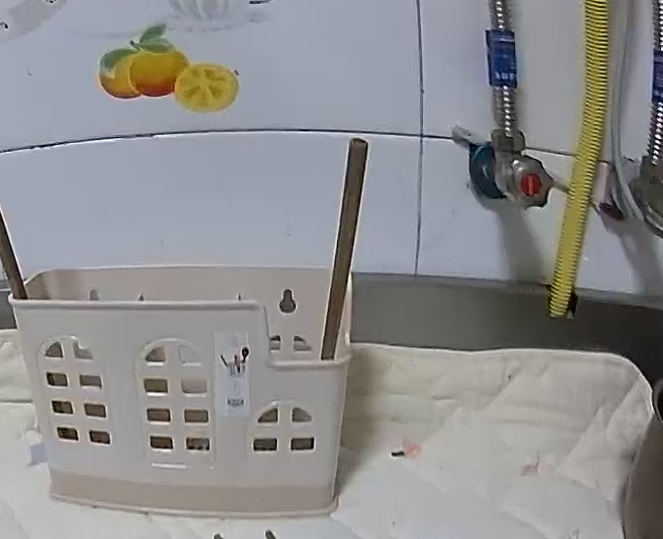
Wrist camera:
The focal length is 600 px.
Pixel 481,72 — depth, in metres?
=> 0.435 metres.
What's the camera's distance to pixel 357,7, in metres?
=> 0.416 metres.
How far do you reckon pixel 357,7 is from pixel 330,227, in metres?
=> 0.170 metres.
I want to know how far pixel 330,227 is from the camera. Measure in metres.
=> 0.461 metres.
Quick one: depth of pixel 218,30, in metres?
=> 0.411 metres.
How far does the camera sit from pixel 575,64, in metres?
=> 0.434 metres.
